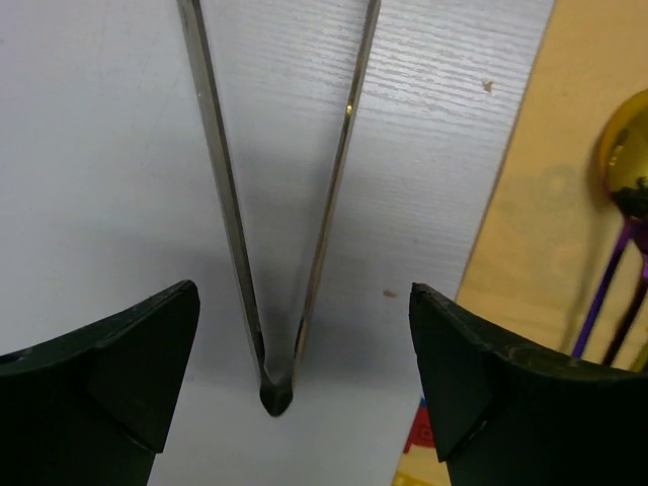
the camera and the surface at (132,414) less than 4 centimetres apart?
no
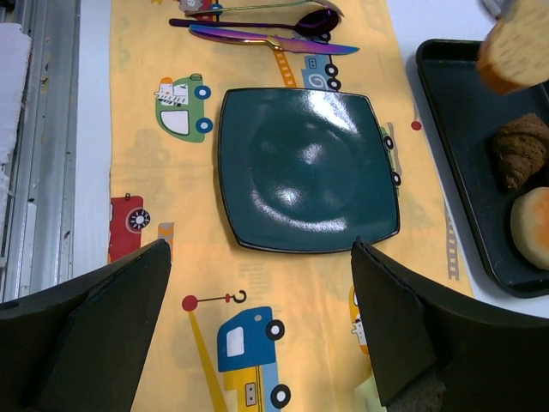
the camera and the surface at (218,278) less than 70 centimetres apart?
yes
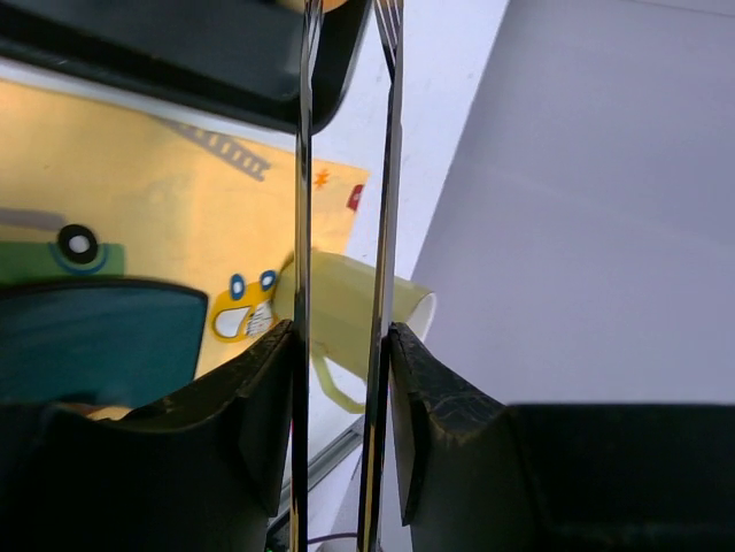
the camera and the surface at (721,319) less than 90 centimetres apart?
yes
